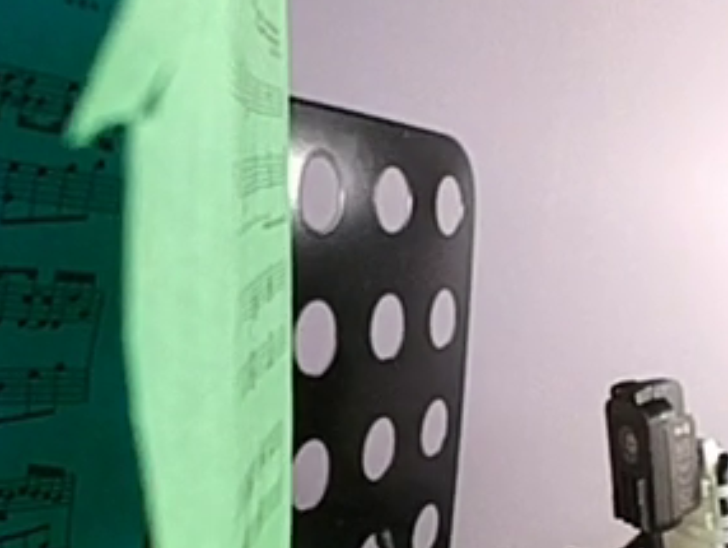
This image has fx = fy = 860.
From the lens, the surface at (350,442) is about 26.2 cm away.
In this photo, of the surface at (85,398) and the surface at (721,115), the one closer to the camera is the surface at (85,398).
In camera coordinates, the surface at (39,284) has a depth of 15.5 cm.
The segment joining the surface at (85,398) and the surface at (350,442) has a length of 11.2 cm.
